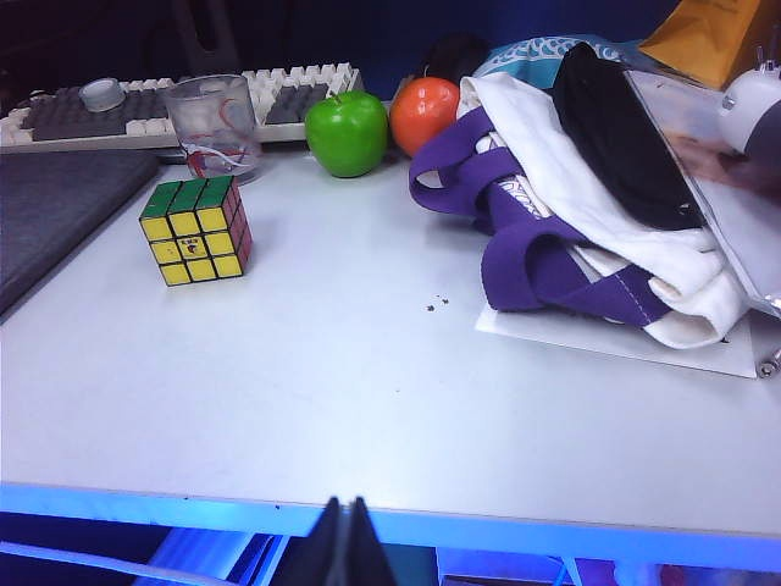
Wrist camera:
I need to know whether the cube at <195, 230> is less than 0.14 meters from the hand's fingertips. Yes or no?
no

